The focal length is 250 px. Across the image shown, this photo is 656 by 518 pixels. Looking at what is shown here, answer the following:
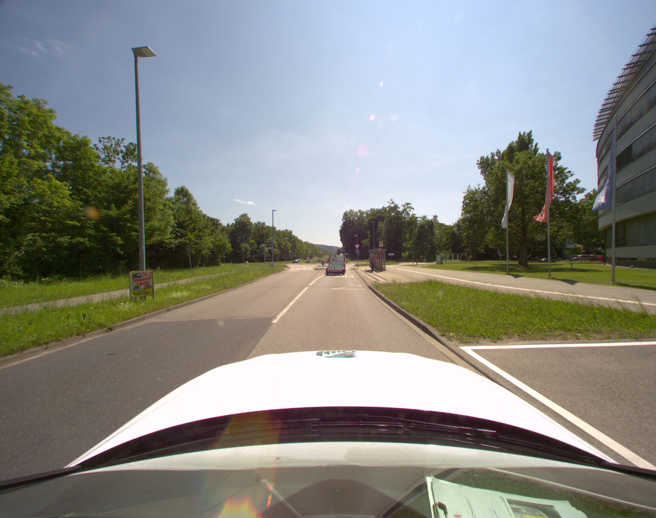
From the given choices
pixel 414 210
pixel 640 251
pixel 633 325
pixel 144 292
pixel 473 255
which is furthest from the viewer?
pixel 414 210

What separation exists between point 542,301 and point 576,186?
23.1 m

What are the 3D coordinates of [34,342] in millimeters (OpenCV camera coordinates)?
(-5379, 1512, 4422)

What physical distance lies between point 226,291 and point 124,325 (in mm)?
6205

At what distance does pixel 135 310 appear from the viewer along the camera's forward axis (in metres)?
6.91

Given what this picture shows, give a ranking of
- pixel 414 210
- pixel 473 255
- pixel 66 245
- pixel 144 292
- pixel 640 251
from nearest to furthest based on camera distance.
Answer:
pixel 144 292 < pixel 66 245 < pixel 640 251 < pixel 473 255 < pixel 414 210

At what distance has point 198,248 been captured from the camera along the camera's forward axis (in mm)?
29537

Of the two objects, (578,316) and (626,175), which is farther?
(626,175)

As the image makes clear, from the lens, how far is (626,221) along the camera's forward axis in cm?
2539

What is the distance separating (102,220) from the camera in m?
18.0

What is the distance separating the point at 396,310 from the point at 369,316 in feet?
3.36

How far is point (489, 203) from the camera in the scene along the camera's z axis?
24591 millimetres

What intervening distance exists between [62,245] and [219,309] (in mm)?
16054

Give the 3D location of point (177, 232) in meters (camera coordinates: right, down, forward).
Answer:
(-17.44, -2.76, 27.56)

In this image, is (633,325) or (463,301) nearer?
(633,325)

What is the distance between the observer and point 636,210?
21818mm

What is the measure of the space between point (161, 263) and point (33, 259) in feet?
37.4

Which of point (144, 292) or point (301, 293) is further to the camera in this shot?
point (301, 293)

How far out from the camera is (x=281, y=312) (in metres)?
7.04

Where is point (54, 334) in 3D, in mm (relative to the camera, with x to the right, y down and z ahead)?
(-5432, 1488, 4801)

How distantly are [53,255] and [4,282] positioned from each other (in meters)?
3.29

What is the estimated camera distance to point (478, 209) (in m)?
25.9

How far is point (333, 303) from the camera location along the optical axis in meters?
8.51
